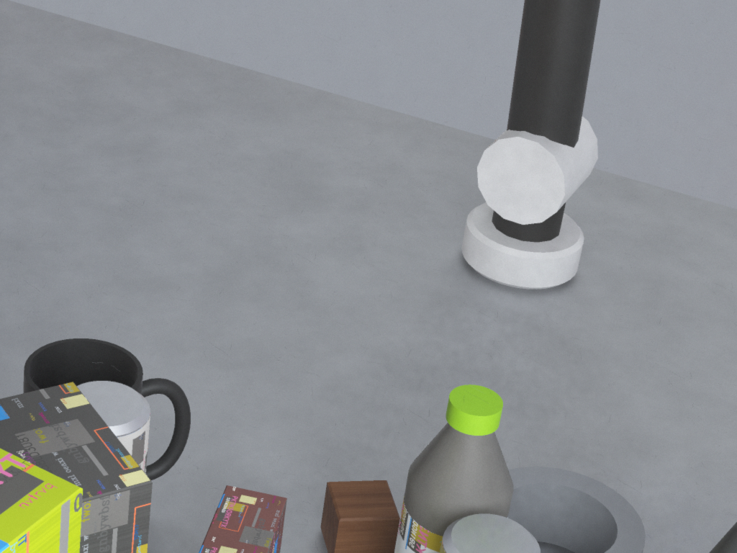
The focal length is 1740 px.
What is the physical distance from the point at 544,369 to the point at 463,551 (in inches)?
16.82

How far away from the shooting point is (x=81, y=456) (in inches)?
35.41

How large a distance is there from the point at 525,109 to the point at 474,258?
13.7 cm

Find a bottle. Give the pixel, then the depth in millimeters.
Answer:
(456, 472), 956 millimeters

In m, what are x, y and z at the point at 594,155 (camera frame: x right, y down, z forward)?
(0.187, -0.100, 1.437)

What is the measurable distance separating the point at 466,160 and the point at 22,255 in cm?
44.8

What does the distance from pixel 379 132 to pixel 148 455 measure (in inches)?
22.22

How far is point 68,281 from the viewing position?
1352 millimetres

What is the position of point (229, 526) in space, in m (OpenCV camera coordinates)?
(-0.084, 0.151, 1.051)

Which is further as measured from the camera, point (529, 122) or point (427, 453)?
point (529, 122)

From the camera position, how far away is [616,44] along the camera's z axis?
4.018m

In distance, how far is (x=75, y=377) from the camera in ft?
3.583

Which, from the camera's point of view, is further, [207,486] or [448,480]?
[207,486]

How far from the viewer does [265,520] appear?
1.060 m

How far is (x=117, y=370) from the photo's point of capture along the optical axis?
108.4 centimetres

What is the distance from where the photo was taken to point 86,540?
884mm

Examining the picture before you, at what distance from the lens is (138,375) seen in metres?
1.054
